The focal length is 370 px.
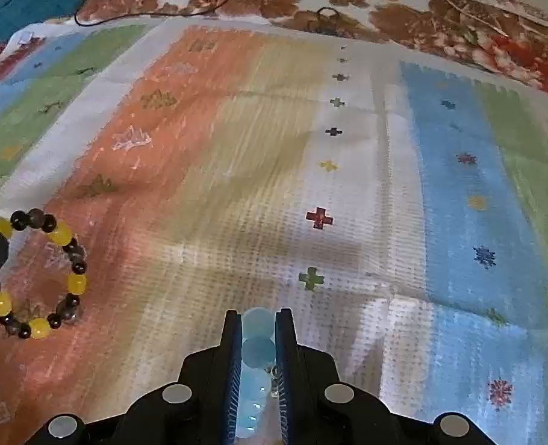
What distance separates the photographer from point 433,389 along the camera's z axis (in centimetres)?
19.6

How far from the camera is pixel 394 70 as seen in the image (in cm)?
45.9

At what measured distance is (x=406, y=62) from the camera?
1.586 ft

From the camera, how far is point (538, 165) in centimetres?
35.6

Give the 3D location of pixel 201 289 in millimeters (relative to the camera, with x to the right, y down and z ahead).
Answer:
(-48, 44, 240)

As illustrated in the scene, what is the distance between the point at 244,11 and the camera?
56.2cm

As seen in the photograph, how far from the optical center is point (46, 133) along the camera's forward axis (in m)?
0.339

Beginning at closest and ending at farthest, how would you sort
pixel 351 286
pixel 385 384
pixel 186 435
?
pixel 186 435
pixel 385 384
pixel 351 286

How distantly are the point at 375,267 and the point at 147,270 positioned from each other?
0.160 meters

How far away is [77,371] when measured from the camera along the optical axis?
7.84 inches

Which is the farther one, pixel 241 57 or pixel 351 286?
pixel 241 57

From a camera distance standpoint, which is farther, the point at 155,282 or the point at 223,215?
the point at 223,215

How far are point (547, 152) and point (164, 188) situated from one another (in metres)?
0.456

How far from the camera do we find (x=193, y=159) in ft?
1.052

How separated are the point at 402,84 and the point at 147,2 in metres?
0.509

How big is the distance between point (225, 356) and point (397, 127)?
336mm

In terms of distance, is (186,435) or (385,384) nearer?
(186,435)

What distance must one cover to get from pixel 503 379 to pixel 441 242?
0.116 metres

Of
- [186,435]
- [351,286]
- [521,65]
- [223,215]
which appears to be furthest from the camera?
[521,65]

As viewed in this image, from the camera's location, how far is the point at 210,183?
302 millimetres

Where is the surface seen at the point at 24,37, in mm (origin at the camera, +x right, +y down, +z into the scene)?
(-484, -369, 538)

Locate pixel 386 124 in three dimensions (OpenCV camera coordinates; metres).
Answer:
(0.118, -0.103, 0.367)

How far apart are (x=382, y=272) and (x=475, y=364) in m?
0.093
